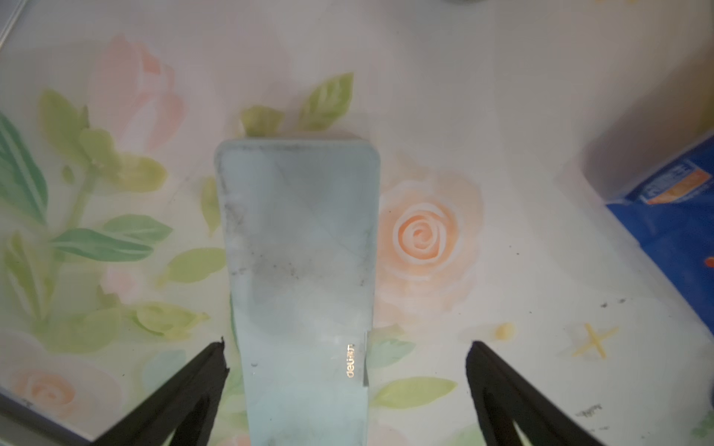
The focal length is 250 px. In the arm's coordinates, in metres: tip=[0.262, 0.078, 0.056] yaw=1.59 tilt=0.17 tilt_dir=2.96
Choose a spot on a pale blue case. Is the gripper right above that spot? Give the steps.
Pale blue case: pixel (298, 191)
Where the gripper would land: (347, 318)
Error right in the picture: about -0.019 m
Error up in the picture: about 0.055 m
Picture right, in the arm's axes = (cos(yaw), sin(yaw)) = (cos(1.59), sin(1.59)) = (-0.019, 1.000)
Picture up, in the arm's axes = (-sin(yaw), cos(yaw)) = (-1.000, -0.019)
Move = error right * picture right + error up * picture up = -0.019 * (-0.019, 1.000) + 0.055 * (-1.000, -0.019) = (-0.055, -0.020) m
Goal = tip + move = (0.262, 0.078) + (-0.055, -0.020) = (0.207, 0.058) m
Length of the move = sqrt((-0.055)^2 + (-0.020)^2) = 0.059 m
Lined up (within 0.02 m)? 0.059 >= 0.02, so no
